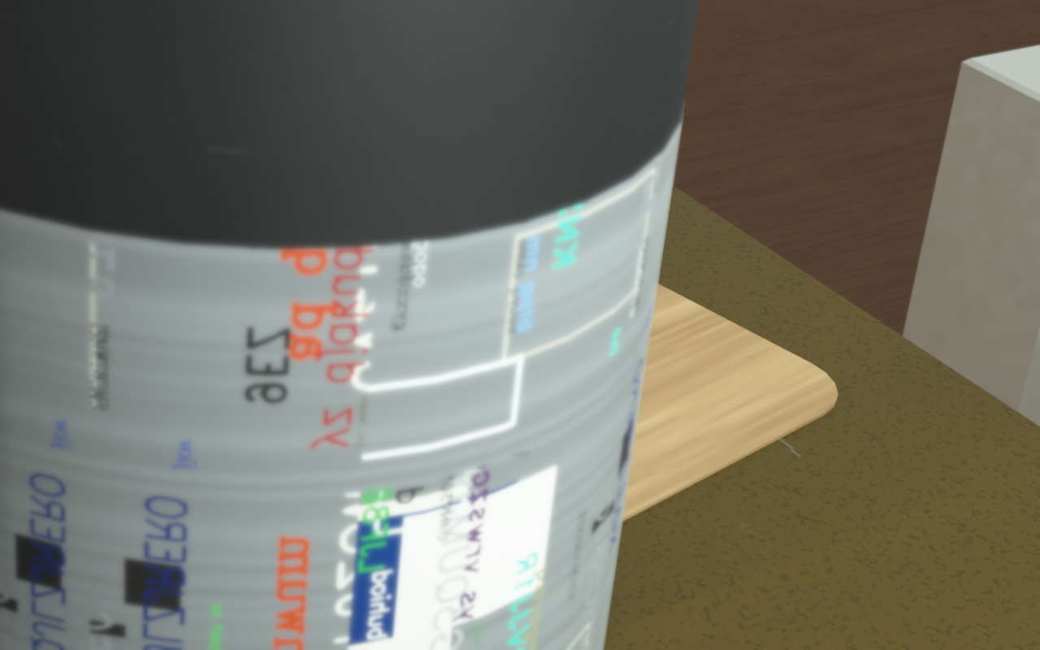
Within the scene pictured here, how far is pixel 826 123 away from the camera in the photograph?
236.0cm

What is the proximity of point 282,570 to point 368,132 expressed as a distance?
0.04 meters

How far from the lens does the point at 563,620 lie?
21.7 cm

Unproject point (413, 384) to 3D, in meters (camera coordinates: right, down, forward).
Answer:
(-0.009, 0.005, 0.185)

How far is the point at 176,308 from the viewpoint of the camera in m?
0.18

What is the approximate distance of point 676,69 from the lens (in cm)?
19.6

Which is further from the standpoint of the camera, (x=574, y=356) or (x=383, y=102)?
(x=574, y=356)

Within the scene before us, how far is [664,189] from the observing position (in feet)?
0.67

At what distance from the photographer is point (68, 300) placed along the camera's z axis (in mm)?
177

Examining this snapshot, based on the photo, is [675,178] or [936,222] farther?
[675,178]

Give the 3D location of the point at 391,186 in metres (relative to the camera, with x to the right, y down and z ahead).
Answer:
(-0.011, -0.012, 0.174)

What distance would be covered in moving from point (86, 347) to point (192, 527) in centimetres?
2.0

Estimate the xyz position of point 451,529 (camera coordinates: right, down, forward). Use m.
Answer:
(-0.006, 0.019, 0.196)

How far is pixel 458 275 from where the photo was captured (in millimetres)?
181

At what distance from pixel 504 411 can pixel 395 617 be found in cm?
2.3

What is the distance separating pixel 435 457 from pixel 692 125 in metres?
2.15

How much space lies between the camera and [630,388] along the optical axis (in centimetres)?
21.3

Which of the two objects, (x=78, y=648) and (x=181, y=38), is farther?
(x=78, y=648)

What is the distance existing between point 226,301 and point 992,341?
157.9 centimetres

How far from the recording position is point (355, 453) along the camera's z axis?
0.610 feet

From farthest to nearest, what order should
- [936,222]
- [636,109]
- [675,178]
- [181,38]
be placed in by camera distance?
[675,178] → [936,222] → [636,109] → [181,38]

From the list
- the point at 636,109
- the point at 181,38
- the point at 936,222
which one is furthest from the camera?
the point at 936,222
